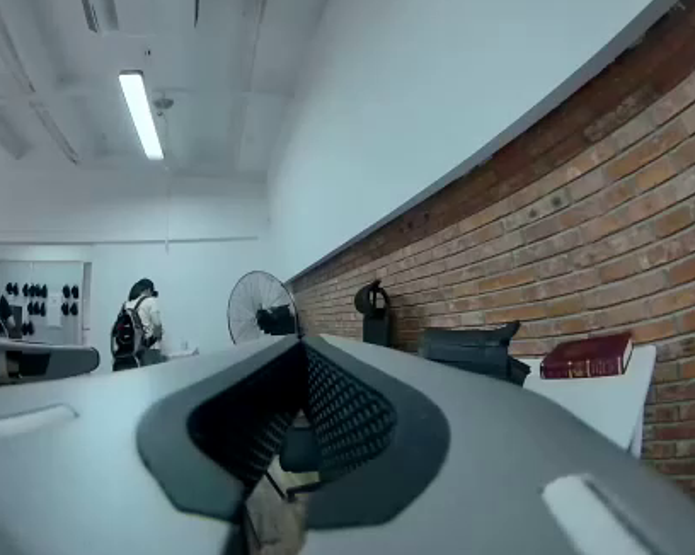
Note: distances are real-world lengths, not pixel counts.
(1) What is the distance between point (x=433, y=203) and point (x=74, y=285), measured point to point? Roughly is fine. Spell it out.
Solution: Three hundred eighty-nine centimetres
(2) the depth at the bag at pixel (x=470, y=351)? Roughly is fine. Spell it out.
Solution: Sixty-two centimetres
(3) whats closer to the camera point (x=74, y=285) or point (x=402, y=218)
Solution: Point (x=402, y=218)
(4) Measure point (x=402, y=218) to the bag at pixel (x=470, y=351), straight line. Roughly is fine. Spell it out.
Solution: Eighty-one centimetres
